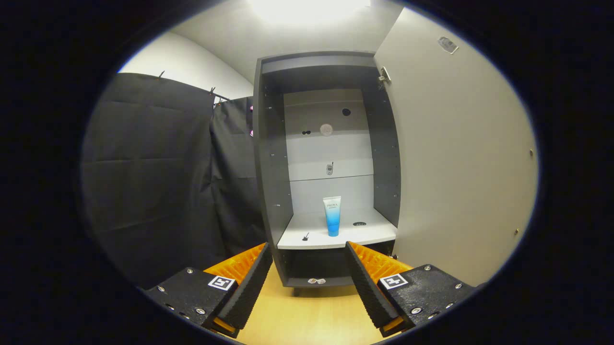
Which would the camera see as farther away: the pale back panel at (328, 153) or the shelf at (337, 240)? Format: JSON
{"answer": "pale back panel"}

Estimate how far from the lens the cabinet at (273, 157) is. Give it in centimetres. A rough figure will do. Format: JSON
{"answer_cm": 44}

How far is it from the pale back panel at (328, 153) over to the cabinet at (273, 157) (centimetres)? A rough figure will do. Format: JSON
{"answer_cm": 27}

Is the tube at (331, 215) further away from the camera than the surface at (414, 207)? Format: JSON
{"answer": true}

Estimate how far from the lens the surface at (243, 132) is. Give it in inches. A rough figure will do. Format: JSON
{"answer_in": 41}

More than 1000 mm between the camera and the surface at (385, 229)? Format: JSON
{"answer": false}

